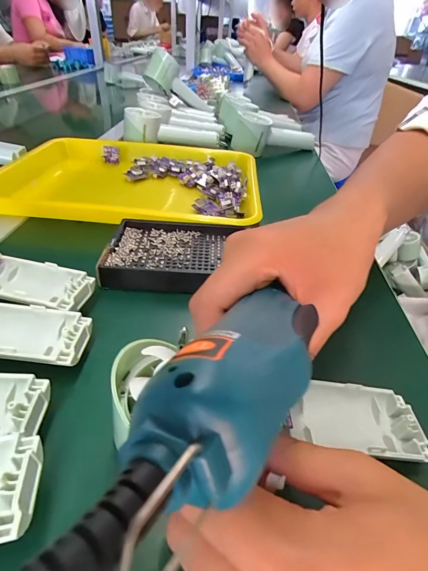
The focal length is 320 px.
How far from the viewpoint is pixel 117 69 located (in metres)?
1.153

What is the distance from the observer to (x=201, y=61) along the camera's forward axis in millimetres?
1552

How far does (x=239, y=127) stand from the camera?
0.610 m

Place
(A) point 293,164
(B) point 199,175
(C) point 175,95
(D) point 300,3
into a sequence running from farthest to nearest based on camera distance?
(D) point 300,3, (C) point 175,95, (A) point 293,164, (B) point 199,175

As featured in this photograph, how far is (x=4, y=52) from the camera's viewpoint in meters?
1.095

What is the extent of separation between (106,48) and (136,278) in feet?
6.904

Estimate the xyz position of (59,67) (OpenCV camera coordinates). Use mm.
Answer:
(-683, -958, 1409)

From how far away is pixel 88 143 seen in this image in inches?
21.22

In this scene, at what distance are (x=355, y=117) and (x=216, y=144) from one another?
28.38 inches

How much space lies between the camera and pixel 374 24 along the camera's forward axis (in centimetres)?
89.9

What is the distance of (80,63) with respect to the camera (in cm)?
148.7

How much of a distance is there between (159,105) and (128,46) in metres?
1.883

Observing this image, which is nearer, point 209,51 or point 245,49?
point 245,49

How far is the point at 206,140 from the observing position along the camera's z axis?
0.610 metres

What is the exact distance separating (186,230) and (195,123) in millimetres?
416

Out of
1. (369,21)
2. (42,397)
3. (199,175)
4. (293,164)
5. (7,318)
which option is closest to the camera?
(42,397)

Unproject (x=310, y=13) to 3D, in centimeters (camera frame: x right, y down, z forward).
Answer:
(61.7, -174.0, 204.9)

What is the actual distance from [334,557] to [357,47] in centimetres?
116.6

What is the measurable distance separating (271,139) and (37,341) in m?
0.537

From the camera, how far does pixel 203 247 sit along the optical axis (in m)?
0.324

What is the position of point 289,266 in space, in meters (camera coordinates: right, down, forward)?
(0.039, -0.010, 0.167)

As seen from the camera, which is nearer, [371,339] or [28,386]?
[28,386]

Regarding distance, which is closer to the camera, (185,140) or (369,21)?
(185,140)
